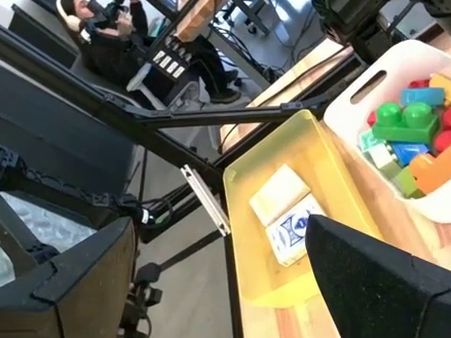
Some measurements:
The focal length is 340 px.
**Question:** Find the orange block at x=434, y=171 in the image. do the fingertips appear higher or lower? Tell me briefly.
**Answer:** In the image, the fingertips appear lower than the orange block at x=434, y=171.

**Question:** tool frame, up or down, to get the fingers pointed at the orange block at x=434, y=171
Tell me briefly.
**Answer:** Move the gripper down.

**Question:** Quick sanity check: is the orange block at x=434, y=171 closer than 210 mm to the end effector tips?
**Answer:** No

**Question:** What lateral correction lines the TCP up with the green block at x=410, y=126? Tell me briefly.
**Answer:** It comes to 234 mm right.

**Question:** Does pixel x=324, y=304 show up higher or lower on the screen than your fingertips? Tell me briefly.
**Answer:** Pixel x=324, y=304 is lower in the photo.

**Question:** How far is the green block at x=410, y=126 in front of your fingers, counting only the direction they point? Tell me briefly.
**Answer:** Still 279 mm.

